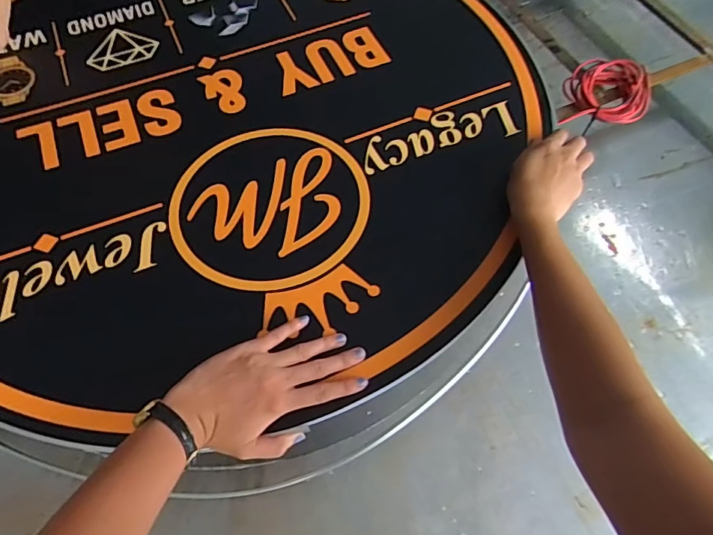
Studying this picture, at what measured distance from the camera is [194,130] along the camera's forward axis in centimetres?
64.0

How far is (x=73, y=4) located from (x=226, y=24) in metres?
0.254

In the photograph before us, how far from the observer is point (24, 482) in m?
0.579

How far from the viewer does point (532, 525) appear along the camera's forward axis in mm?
545

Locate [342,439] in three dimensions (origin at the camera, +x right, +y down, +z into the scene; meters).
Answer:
(-0.017, 0.210, 0.589)

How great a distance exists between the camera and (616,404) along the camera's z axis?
0.346m

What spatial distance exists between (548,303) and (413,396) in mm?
253

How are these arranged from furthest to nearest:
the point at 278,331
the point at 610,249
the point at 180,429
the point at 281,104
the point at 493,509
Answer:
the point at 610,249, the point at 281,104, the point at 493,509, the point at 278,331, the point at 180,429

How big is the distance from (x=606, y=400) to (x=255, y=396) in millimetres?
286

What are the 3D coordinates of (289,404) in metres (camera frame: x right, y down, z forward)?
(-0.060, 0.124, 0.433)

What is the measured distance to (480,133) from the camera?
24.91 inches

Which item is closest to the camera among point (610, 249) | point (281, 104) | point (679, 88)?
point (281, 104)

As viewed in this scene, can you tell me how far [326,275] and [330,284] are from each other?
12mm

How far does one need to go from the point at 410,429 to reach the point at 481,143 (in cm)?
37.2

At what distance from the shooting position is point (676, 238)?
2.503ft

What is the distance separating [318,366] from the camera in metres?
0.452

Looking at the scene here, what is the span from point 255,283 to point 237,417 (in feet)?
0.495

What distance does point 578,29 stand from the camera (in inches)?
41.41

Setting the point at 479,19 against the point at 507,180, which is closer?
the point at 507,180

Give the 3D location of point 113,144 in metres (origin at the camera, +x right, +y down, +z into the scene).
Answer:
(-0.317, -0.160, 0.628)

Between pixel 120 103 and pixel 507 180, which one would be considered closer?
pixel 507 180

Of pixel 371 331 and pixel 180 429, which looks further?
pixel 371 331

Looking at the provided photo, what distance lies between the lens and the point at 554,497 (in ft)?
1.815
